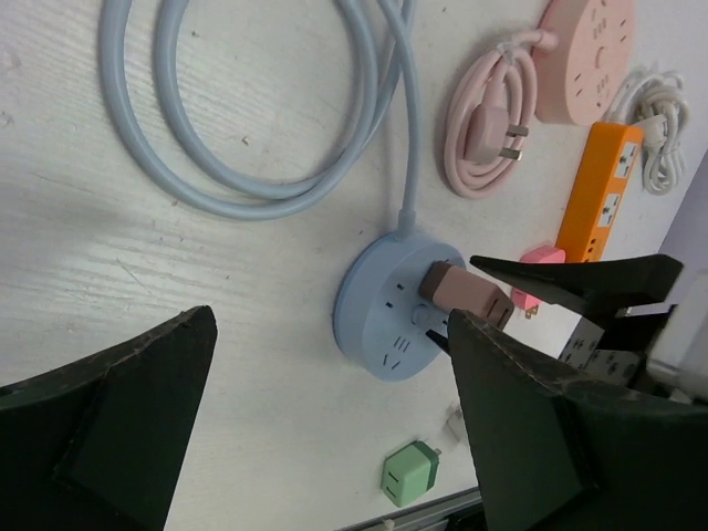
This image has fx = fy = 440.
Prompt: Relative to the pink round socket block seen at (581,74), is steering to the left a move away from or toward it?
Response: away from

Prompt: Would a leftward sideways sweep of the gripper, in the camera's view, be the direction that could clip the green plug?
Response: no

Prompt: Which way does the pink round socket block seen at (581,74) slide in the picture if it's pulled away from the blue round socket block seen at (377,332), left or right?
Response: right

